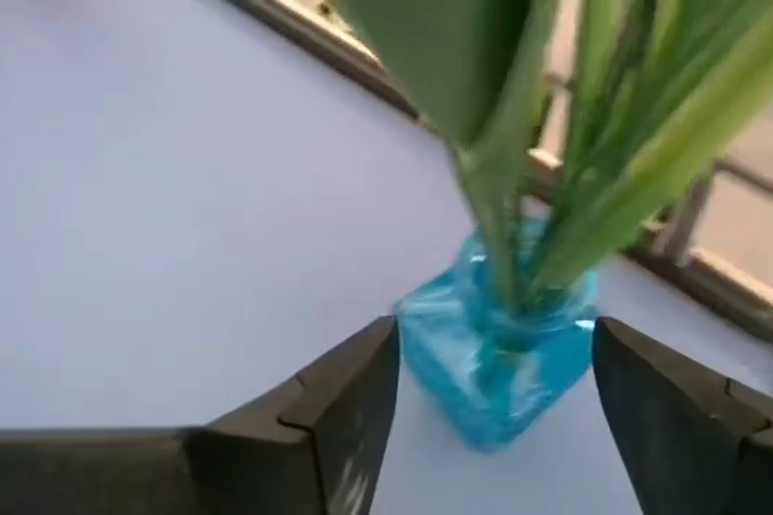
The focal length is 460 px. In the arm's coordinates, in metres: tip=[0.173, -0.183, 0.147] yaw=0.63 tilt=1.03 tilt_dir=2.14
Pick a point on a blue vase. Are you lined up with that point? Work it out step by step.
Blue vase: at (496, 356)
Where the gripper would land if it went straight down: (449, 481)
Offset right in the picture: about 0.009 m
Offset up in the picture: about 0.023 m
Picture right, in the arm's axes = (cos(yaw), sin(yaw)) = (cos(0.63), sin(0.63)) = (0.808, 0.589)
Picture up, in the arm's axes = (-sin(yaw), cos(yaw)) = (-0.589, 0.808)
Move = offset right * picture right + offset up * picture up = 0.009 * (0.808, 0.589) + 0.023 * (-0.589, 0.808) = (-0.006, 0.024) m
Goal = tip + move = (0.173, -0.183) + (-0.006, 0.024) = (0.167, -0.159) m
Distance to move = sqrt((-0.006)^2 + 0.024^2) = 0.025 m
Lined up (within 0.02 m)? 0.025 >= 0.02, so no
